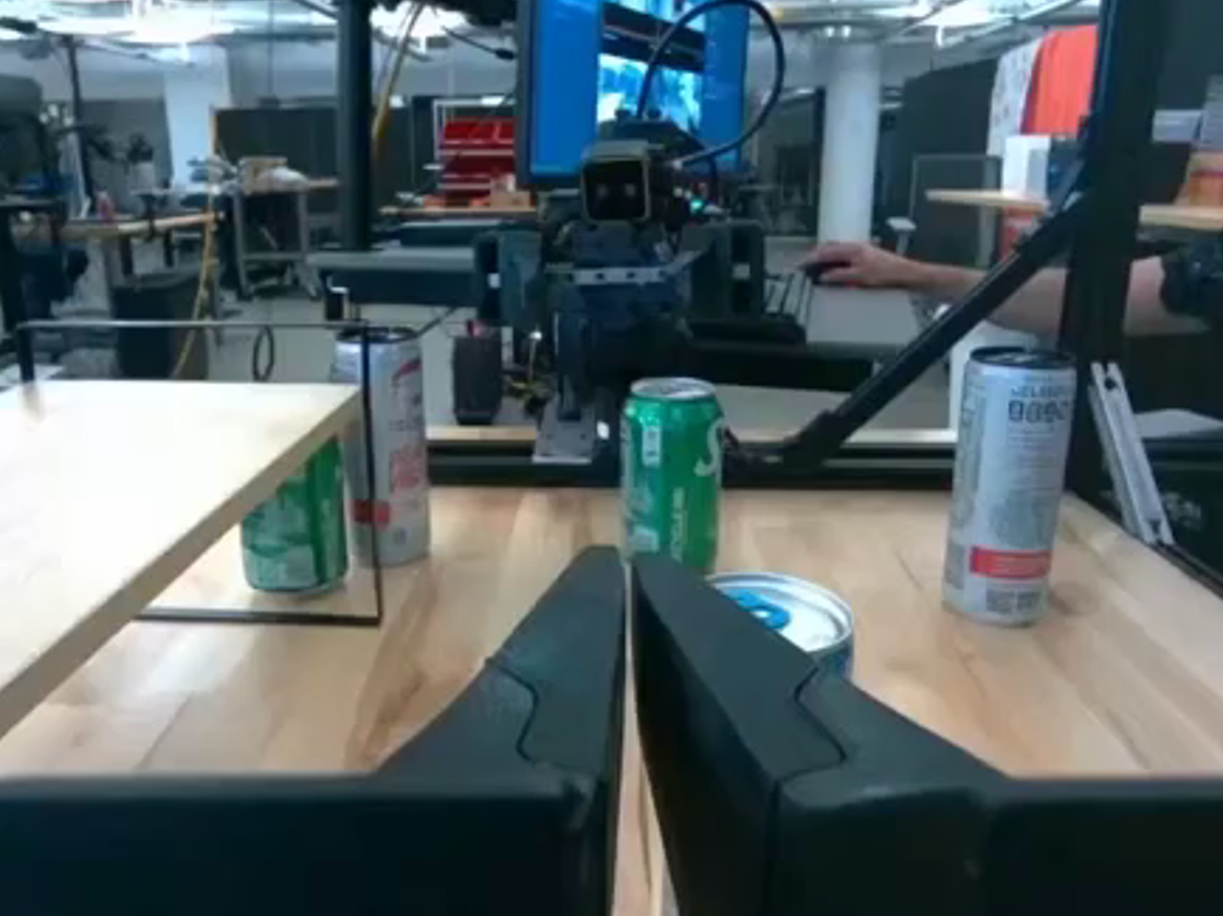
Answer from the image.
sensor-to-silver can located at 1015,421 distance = 502 mm
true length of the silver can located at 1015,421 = 161 mm
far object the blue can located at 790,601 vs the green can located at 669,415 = the green can
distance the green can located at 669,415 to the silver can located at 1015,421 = 195 mm
